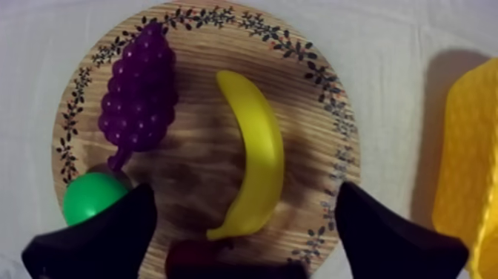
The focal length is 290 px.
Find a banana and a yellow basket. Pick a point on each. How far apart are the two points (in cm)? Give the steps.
Banana: pixel (253, 205), depth ≈ 22.4 cm
Yellow basket: pixel (465, 205), depth ≈ 18.4 cm
Difference across the image ≈ 17.1 cm
Depth difference = 22.4 - 18.4 = 4.0 cm
Total distance = sqrt(difference across the image^2 + depth difference^2) = sqrt(17.1^2 + 4.0^2) = 17.6 cm
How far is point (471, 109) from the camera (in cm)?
19.3
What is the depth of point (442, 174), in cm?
24.4
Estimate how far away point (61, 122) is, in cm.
24.8
